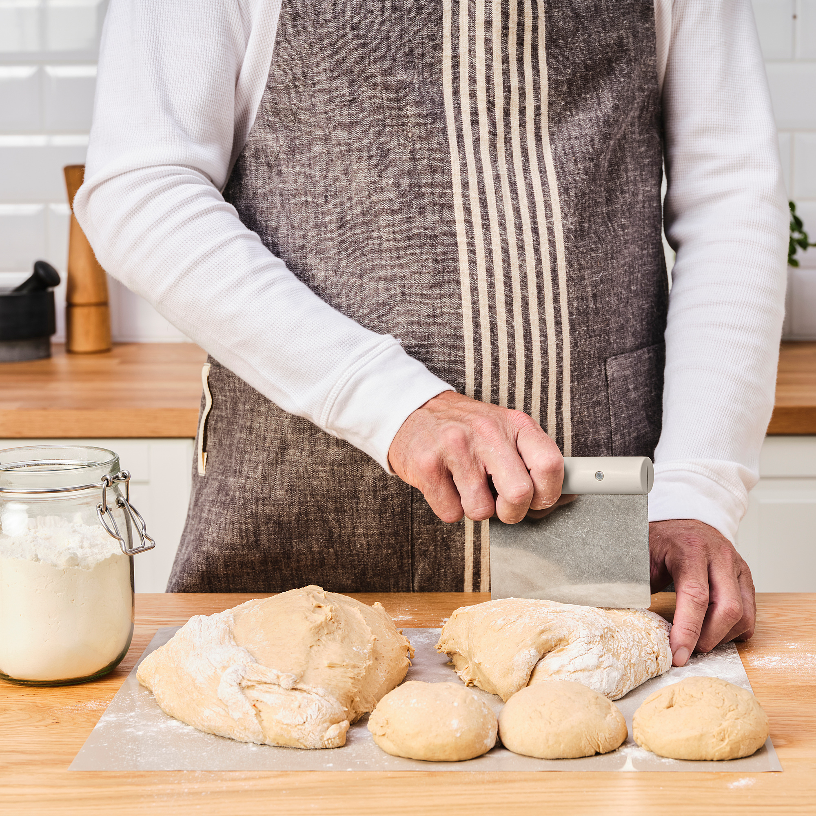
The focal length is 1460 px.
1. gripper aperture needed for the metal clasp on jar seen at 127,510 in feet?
0.1
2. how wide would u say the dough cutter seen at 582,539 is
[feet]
0.5
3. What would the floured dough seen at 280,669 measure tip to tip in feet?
0.7
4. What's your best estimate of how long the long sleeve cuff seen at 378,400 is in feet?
0.3
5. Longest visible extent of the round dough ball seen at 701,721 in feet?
0.3
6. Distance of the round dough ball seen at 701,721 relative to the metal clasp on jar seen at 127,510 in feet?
1.7
